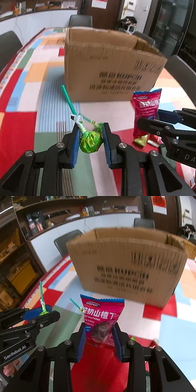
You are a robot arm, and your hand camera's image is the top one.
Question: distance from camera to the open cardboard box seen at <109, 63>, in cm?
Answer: It's about 18.8 cm away.

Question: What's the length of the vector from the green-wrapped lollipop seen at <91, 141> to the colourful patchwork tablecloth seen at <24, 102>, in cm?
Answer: Close to 22.6 cm.

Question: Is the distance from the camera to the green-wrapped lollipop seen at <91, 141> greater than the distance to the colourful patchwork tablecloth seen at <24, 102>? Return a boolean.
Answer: False

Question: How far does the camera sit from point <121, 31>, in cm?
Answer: 196.5 cm or so.

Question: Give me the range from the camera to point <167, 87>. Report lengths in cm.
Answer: Around 41.1 cm.

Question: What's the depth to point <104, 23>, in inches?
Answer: Its depth is about 80.3 in.

